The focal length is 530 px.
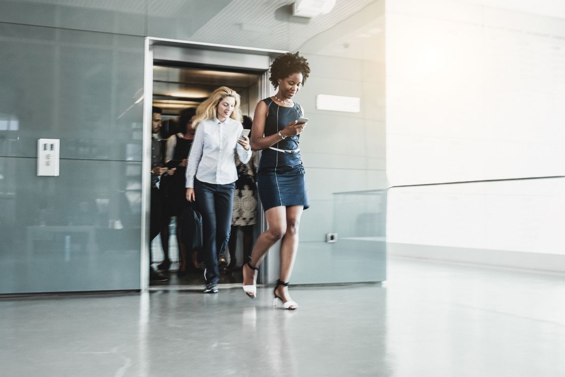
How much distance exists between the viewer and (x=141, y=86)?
13.9 feet

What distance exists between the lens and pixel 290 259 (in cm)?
351

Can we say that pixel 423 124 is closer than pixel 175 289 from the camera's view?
No

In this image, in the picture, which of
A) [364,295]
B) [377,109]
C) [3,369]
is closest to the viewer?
[3,369]

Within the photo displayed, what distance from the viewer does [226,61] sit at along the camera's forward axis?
181 inches

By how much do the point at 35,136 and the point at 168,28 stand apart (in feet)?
4.47

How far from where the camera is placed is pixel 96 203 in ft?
13.6

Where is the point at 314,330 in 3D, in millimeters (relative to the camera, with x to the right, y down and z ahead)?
(177, 780, 2889)

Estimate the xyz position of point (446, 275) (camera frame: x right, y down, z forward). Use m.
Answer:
(1.78, 0.94, 5.71)

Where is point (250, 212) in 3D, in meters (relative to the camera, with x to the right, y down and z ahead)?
(-0.30, 0.22, 4.94)

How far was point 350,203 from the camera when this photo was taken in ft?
15.9

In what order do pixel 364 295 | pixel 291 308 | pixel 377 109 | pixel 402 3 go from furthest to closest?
pixel 402 3 → pixel 377 109 → pixel 364 295 → pixel 291 308

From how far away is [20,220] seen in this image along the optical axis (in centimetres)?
396

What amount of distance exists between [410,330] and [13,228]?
9.70ft

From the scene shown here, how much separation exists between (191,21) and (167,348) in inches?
113

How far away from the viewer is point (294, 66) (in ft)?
11.7

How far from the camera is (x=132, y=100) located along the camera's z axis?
13.9ft

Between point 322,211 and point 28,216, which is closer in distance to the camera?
point 28,216

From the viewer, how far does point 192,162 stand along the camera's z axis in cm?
427

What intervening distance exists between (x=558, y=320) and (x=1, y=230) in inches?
154

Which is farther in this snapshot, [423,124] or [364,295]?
[423,124]

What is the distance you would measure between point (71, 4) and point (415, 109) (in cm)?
735

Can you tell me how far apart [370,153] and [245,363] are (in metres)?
3.10
